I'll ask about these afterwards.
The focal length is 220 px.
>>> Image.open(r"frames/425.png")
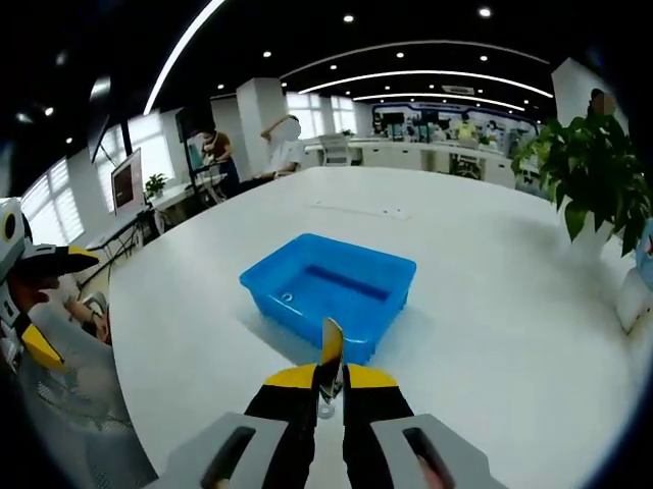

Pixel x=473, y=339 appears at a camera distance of 181 mm.
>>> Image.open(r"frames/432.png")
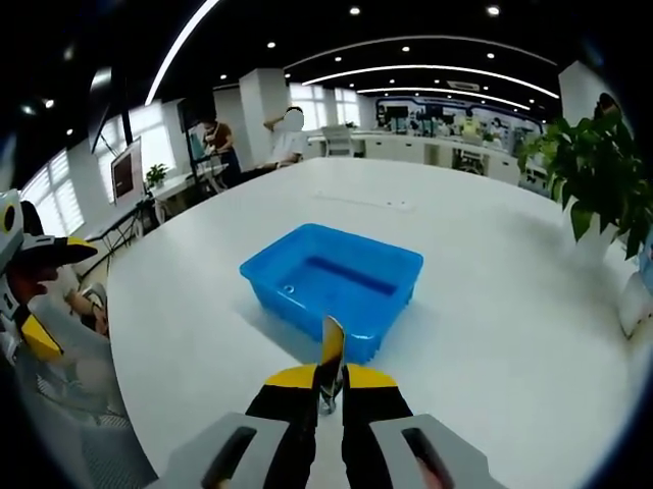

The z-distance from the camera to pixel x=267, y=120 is 2843 mm.
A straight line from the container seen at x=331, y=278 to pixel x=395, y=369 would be 142 mm long.
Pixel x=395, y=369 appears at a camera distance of 169 mm.
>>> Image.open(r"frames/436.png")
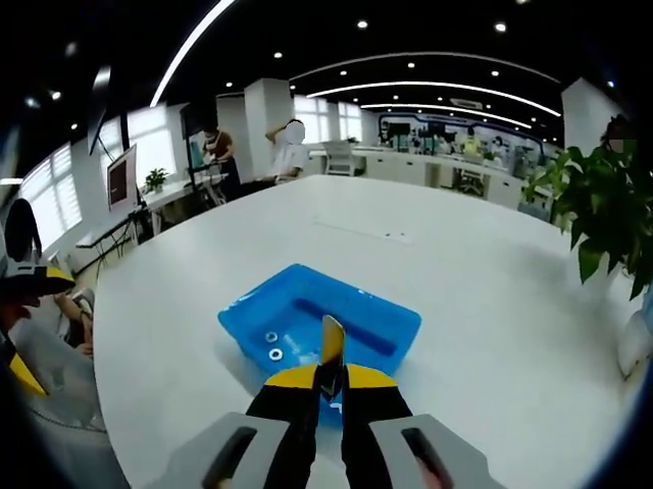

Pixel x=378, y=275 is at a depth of 328 mm.
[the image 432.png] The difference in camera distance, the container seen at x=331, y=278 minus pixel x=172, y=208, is -1955 mm.
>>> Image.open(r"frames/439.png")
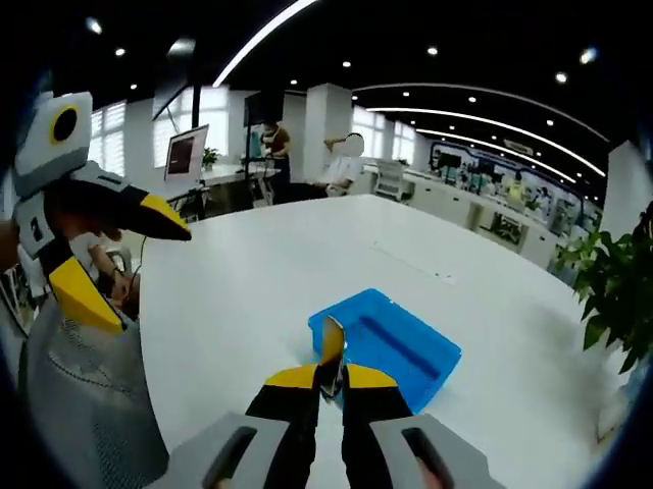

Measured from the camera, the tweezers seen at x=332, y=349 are 86 mm away.
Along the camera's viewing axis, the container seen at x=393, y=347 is 280 mm out.
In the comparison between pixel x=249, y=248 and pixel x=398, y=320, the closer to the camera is pixel x=398, y=320.
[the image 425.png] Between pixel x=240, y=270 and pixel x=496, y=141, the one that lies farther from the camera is pixel x=496, y=141.
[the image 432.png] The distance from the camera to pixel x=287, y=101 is 2960 mm.
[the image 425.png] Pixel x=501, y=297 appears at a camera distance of 218 mm.
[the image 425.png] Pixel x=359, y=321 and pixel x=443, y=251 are 199 mm apart.
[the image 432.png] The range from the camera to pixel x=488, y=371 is 142 mm.
